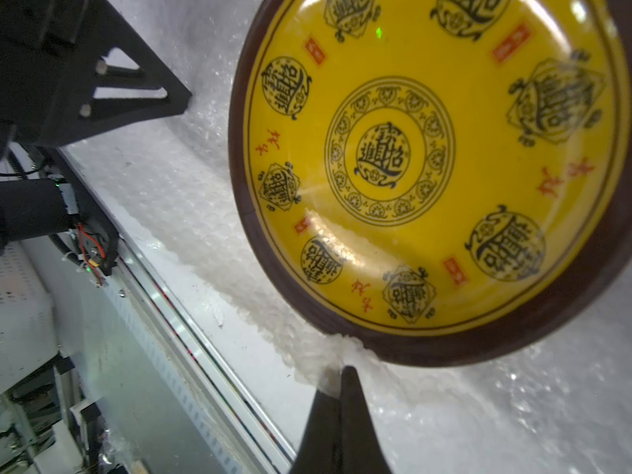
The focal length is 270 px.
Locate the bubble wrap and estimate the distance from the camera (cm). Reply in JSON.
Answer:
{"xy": [192, 192], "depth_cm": 21.2}

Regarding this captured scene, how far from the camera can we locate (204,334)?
25.9 cm

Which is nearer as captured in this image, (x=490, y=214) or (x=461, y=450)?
(x=490, y=214)

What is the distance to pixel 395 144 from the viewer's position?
0.356 feet

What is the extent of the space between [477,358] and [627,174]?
0.072 m

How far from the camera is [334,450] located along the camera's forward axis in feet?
0.207

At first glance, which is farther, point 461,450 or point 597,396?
point 461,450

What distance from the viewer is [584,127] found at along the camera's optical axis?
7.4cm

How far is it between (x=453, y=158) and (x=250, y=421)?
26.0 centimetres

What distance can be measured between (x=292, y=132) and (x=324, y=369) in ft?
0.335

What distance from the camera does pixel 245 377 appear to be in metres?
0.232

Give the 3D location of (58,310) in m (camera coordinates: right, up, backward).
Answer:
(-0.545, -0.146, -0.610)

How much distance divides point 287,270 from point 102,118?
126 millimetres

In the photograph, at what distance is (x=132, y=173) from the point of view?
265mm

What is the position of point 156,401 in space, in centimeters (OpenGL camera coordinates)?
(-21.7, -20.9, -38.3)

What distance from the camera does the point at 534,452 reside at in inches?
4.22

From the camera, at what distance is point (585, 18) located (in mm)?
69

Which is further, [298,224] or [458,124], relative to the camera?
[298,224]
